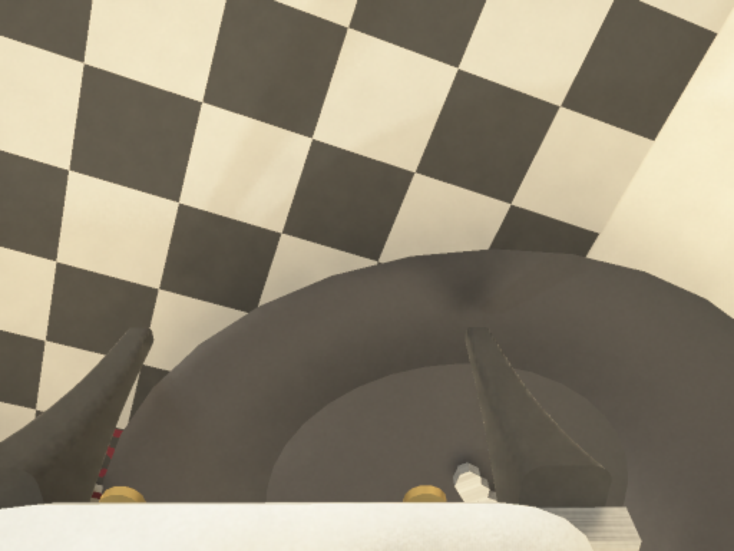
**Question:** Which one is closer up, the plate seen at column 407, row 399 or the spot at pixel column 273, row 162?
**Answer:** The nearer one is the spot at pixel column 273, row 162.

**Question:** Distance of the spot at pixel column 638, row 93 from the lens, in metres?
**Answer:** Roughly 0.115 metres.

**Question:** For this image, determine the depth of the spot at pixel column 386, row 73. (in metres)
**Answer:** 0.112 metres, roughly.

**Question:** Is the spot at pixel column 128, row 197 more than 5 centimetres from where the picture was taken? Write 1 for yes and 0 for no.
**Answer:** 1

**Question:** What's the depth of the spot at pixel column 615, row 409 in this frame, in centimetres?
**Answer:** 14.6 centimetres.

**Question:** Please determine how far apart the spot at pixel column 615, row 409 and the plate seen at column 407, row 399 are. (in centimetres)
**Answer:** Around 4.7 centimetres, point to point.

